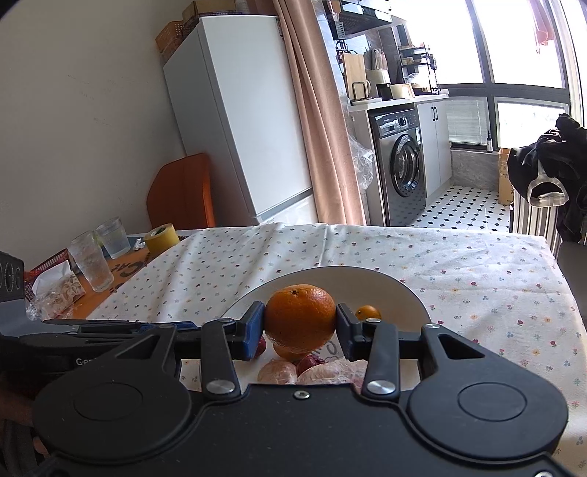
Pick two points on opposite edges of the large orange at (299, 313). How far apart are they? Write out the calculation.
True size ≈ 3.4 cm
Edges: (299, 284), (299, 354)
Size in pixels = 354 − 284 = 70 px
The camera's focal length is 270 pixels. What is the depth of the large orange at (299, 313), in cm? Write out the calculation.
Depth = focal length × true size ÷ size in pixels = 270 × 3.4 ÷ 70 = 13.1 cm
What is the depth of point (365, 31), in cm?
176.0
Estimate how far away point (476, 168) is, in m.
2.125
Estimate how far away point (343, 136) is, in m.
1.203
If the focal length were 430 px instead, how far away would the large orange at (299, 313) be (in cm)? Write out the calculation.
Depth = focal length × true size ÷ size in pixels = 430 × 3.4 ÷ 70 = 20.9 cm
